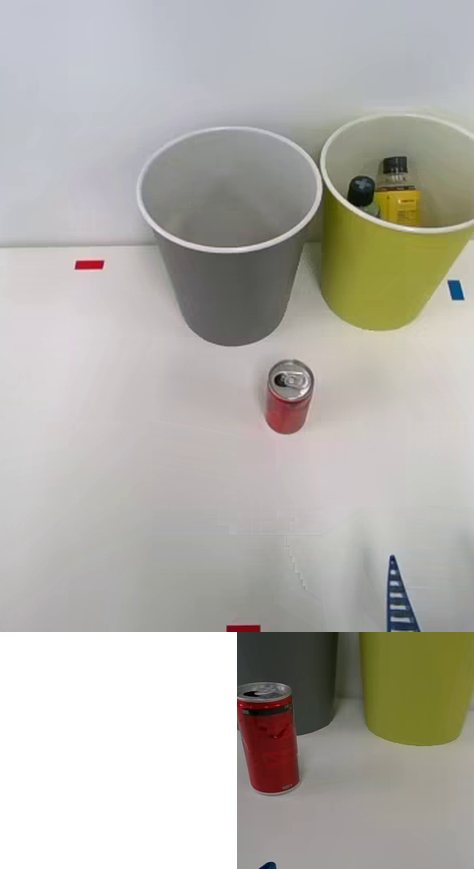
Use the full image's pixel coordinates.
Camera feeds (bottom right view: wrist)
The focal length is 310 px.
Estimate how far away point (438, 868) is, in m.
0.258
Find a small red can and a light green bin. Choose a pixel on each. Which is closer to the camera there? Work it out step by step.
Small red can: pixel (267, 738), depth ≈ 28.6 cm
Light green bin: pixel (425, 644), depth ≈ 36.1 cm
Compare the depths: 28.6 < 36.1
Answer: small red can
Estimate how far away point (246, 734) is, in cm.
28.5
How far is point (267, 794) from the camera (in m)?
0.321
